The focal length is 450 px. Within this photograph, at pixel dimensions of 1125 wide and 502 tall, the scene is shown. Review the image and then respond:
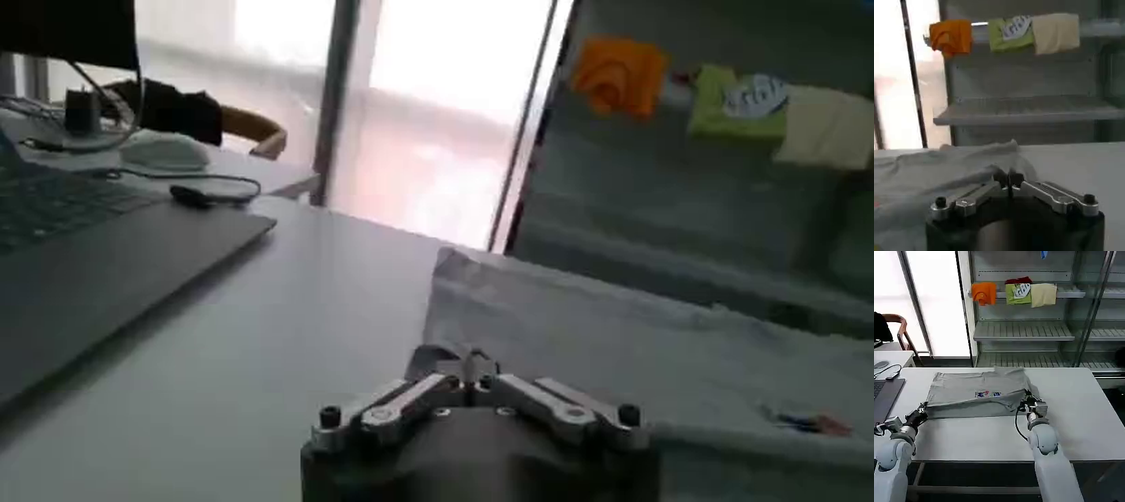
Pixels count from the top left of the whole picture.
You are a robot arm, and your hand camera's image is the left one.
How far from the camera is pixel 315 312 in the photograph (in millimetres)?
318

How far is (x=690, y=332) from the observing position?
1.457 feet

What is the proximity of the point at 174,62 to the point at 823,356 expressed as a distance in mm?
2078

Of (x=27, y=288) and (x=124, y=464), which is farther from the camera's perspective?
(x=27, y=288)

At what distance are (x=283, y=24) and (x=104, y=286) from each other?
1653 mm

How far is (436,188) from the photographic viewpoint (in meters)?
1.670

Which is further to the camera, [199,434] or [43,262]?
[43,262]

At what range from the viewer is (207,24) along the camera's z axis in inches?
65.56

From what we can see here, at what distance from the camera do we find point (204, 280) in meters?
0.323

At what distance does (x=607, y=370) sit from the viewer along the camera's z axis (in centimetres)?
33.1

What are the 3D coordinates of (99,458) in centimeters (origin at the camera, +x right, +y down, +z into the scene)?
(-13.2, 7.8, 17.3)

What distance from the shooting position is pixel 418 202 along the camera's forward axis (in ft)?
5.569

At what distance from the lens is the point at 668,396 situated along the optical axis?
0.317 m

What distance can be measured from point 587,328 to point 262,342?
27.1 centimetres

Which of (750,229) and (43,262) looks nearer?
(43,262)

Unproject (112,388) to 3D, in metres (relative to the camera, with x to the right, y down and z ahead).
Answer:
(-0.152, 0.062, 0.208)

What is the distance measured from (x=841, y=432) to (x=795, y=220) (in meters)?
1.313
